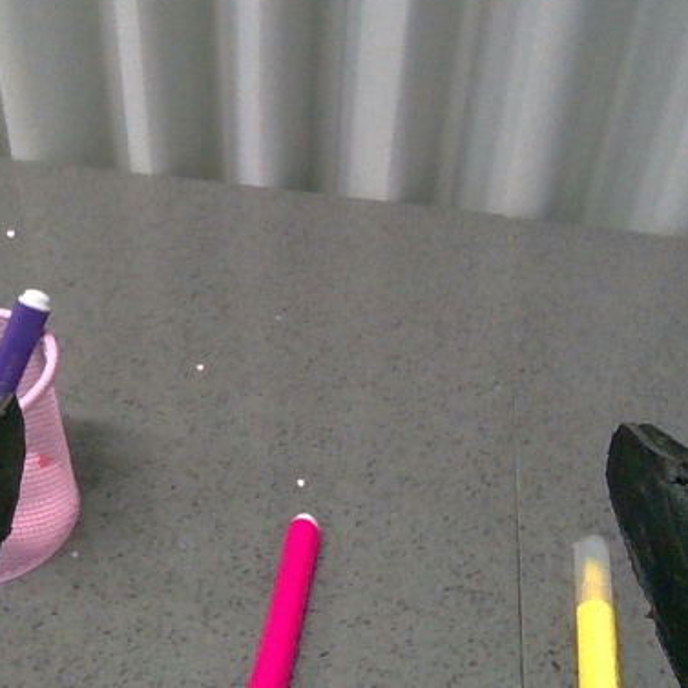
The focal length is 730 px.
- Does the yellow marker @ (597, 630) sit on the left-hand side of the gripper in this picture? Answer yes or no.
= No
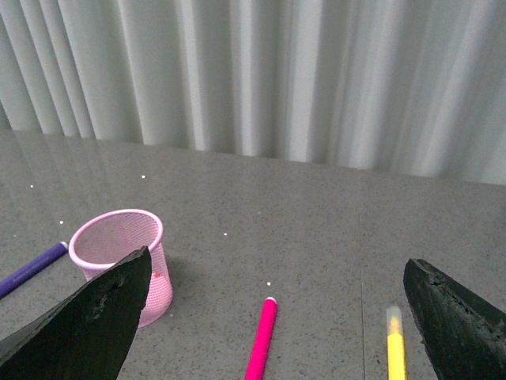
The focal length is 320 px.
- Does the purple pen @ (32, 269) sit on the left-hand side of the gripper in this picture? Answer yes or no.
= Yes
